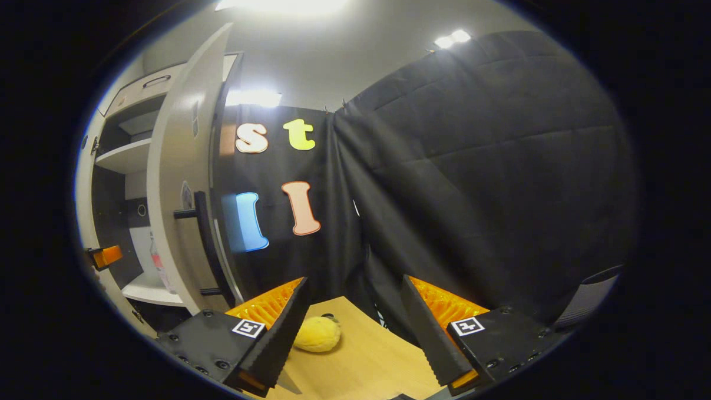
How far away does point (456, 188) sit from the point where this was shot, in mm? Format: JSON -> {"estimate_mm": 570}
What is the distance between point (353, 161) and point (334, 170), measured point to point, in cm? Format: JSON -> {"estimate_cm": 14.1}
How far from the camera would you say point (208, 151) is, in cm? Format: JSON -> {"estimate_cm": 27.5}
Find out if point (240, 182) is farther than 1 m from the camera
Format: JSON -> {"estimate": false}
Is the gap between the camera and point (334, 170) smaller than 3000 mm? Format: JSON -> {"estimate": true}
